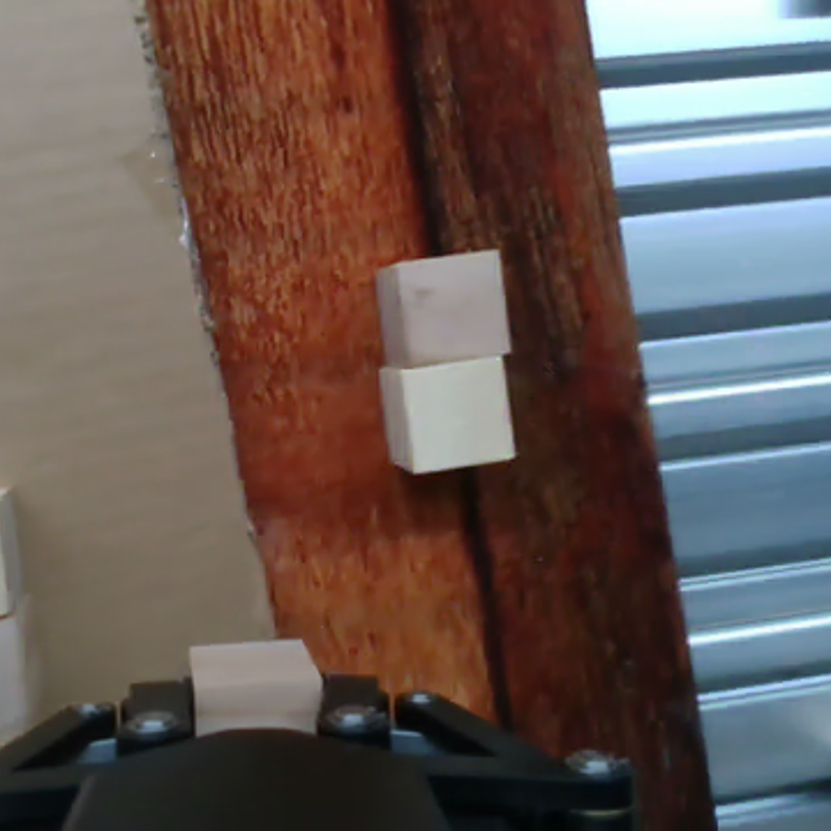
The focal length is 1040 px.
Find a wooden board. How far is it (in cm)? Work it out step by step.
Position in the image: (312, 347)
Opposite edges: (236, 446), (642, 381)
Size in pixels = √((642 - 236)² + (446 - 381)²) = 411 px
True size ≈ 13.1 cm
Depth = focal length · true size / size in pixels = 1040 · 13.1 / 411 = 33.1 cm
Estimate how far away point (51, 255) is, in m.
0.303
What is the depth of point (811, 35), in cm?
33.2
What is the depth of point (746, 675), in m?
0.344
